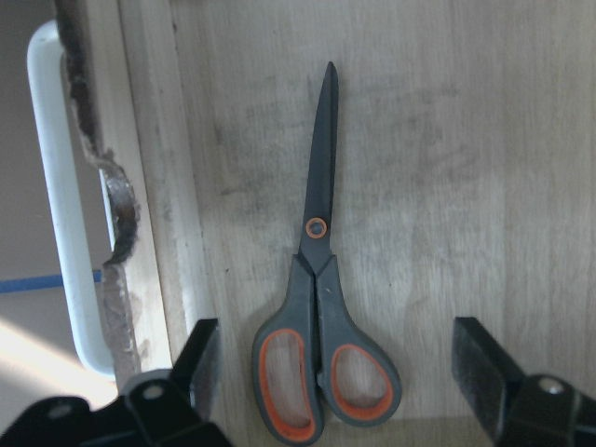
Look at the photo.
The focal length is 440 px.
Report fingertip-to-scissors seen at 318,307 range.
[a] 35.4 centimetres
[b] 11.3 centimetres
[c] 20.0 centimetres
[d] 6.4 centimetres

d

